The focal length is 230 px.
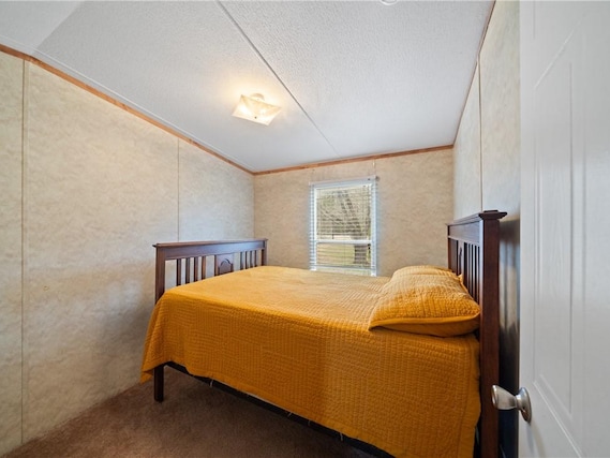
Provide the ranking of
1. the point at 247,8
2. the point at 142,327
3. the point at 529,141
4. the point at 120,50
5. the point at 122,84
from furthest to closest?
the point at 142,327 → the point at 122,84 → the point at 120,50 → the point at 247,8 → the point at 529,141

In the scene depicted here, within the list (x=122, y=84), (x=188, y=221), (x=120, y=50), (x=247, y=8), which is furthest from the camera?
(x=188, y=221)

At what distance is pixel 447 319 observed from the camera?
3.24ft

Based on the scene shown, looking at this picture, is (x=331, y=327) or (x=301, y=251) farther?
(x=301, y=251)

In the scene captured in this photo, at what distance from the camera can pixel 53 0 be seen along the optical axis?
1.01m

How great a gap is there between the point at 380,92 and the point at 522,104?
126cm

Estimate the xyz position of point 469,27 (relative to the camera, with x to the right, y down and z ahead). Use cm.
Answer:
(81, -101, 121)

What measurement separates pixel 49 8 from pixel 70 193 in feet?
3.35

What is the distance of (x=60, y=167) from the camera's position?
1448 millimetres

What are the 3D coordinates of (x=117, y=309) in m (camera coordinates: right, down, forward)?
(-1.52, 0.65, 1.76)

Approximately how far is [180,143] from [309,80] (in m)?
1.53

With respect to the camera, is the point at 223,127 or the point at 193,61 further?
the point at 223,127

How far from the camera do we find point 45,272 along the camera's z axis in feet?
4.52

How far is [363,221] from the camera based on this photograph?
3017 millimetres

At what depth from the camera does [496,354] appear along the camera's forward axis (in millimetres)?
925

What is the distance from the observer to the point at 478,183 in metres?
1.53

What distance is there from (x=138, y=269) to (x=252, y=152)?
1.77 m

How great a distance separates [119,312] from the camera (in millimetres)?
1773

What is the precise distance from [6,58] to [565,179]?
2.49 m

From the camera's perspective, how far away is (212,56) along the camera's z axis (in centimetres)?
135

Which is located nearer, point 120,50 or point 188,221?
point 120,50

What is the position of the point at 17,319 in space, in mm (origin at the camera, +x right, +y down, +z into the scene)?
(-1726, 537, 1264)

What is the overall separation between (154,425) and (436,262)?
2880 mm
